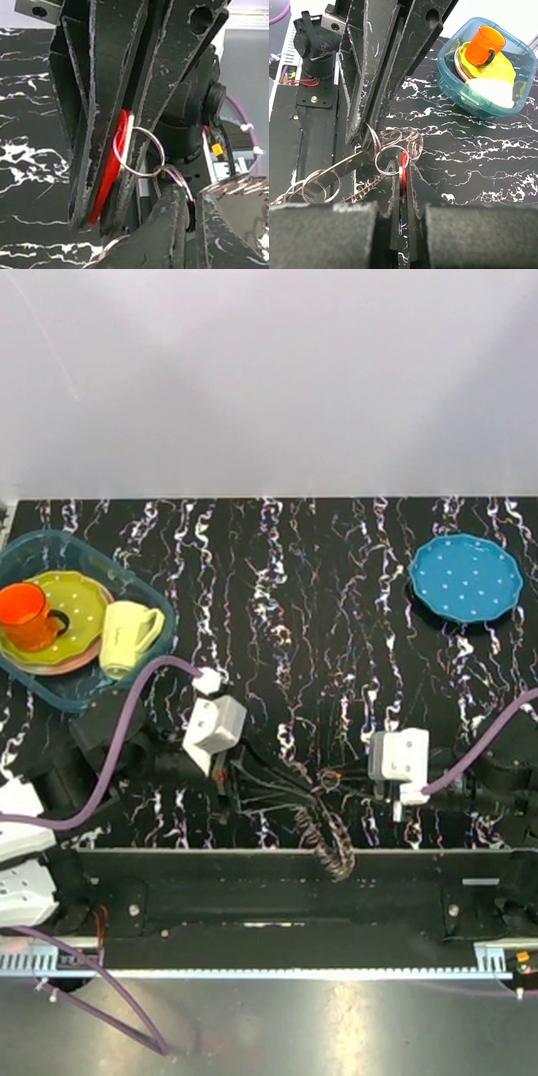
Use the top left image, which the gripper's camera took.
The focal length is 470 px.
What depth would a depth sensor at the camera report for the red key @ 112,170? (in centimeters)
around 15.2 cm
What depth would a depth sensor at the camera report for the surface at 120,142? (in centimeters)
around 15.1 cm
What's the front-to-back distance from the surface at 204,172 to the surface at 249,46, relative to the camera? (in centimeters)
around 18.9 cm
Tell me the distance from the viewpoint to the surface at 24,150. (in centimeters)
around 54.9 cm
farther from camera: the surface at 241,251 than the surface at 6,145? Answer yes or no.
no
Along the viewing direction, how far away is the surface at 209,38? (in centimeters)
around 16.0 cm
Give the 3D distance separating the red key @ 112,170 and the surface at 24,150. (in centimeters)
around 41.4 cm
